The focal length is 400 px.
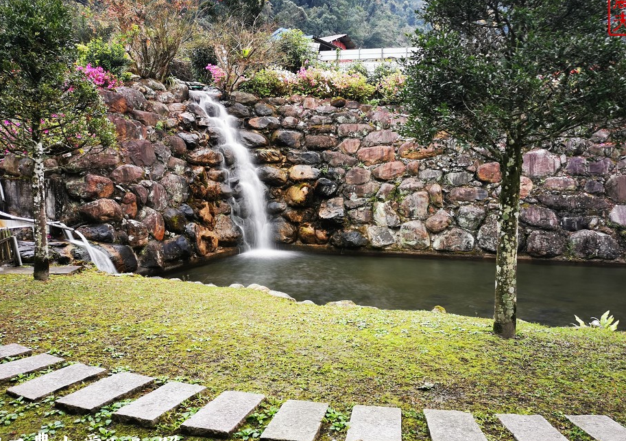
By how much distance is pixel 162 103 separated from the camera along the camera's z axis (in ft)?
36.0

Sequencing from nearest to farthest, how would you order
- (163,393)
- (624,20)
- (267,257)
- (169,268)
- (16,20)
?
(163,393)
(624,20)
(16,20)
(169,268)
(267,257)

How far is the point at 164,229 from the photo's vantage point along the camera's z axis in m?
9.29

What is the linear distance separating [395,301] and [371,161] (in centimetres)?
561

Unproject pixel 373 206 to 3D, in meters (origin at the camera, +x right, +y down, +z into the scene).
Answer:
(1.76, -0.41, 11.75)

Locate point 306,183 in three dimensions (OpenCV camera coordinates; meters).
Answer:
(-0.18, -1.09, 12.01)

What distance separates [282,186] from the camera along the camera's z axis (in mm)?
12159

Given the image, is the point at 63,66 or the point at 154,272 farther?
the point at 154,272

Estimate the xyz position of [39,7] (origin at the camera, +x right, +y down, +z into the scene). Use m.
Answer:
(-3.67, -2.85, 5.50)

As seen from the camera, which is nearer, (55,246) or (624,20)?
(624,20)

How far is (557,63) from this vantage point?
373 centimetres

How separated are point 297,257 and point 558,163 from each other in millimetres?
7605

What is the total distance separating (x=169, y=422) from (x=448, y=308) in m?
5.59

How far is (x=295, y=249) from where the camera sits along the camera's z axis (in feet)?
39.3

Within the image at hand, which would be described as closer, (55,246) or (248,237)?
(55,246)

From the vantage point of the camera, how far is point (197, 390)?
2887 mm

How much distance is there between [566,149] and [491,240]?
3.32 m

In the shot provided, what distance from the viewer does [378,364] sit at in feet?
11.5

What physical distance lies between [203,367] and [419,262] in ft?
26.5

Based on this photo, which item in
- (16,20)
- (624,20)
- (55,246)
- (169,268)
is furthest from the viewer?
(169,268)

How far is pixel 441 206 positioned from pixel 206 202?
643 cm

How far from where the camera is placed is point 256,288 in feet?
22.4

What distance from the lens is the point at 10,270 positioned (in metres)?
6.65
